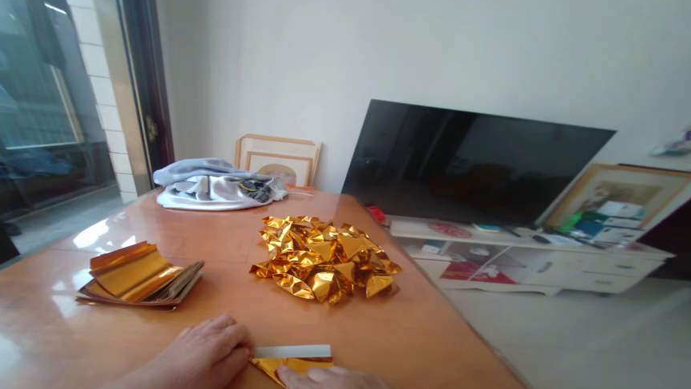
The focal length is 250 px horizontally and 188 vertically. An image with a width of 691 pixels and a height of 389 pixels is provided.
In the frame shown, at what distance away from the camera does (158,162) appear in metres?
1.201

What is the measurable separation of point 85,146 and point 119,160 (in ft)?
1.839

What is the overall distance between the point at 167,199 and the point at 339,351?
0.766 meters

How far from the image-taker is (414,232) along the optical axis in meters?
1.569

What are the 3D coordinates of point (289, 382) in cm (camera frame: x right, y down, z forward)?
(-5.4, 26.2, 21.9)

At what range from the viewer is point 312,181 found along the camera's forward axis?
5.277ft

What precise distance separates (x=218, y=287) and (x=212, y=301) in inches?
1.65

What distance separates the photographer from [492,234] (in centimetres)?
176.5

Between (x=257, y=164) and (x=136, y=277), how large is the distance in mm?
1300

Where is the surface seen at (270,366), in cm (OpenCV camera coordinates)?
(-8.6, 27.3, 25.0)

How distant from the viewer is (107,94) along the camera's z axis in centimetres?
107.8

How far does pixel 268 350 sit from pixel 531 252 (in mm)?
2022

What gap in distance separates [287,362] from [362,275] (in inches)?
9.66

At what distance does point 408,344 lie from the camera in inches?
13.62

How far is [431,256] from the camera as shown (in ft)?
5.413

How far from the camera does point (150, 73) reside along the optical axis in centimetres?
107.8

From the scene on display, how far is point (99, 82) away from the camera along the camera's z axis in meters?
1.047

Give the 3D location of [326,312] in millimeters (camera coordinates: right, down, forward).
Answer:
(-28, 255, 382)
